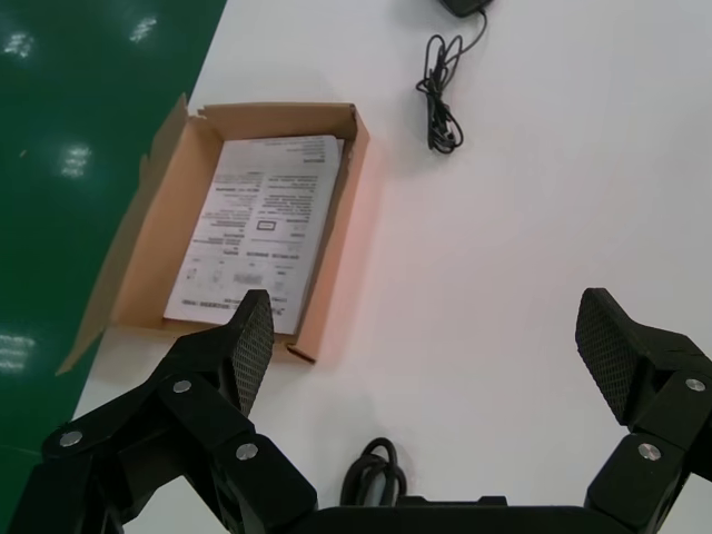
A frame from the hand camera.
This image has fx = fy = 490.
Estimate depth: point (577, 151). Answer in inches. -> Roughly 16.4 in.
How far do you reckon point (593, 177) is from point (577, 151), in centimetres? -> approx 2.9 cm
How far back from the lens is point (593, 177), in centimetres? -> 40.3 cm from the camera.
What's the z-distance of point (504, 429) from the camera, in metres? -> It's roughly 0.356 m from the lens.
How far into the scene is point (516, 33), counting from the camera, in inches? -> Roughly 19.0 in from the viewpoint.
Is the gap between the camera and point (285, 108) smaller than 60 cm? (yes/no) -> yes
